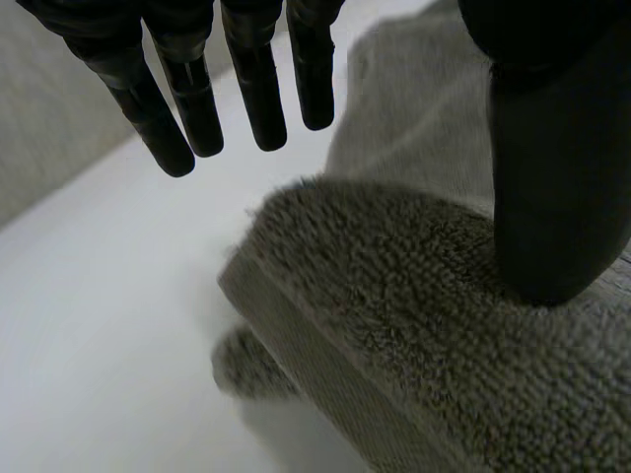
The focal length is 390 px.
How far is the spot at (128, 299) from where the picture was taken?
33.7 centimetres
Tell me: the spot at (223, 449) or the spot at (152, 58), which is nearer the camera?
the spot at (223, 449)
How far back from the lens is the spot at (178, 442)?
24.3 centimetres
